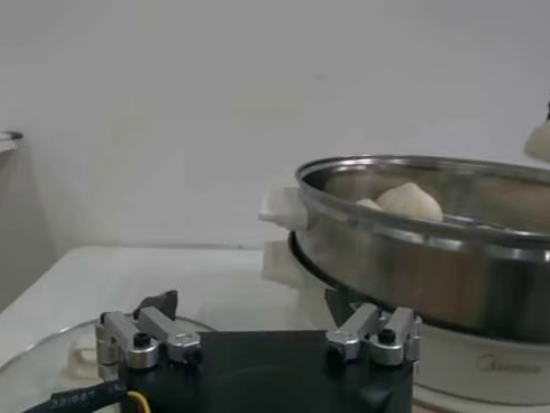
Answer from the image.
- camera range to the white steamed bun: 41.5cm
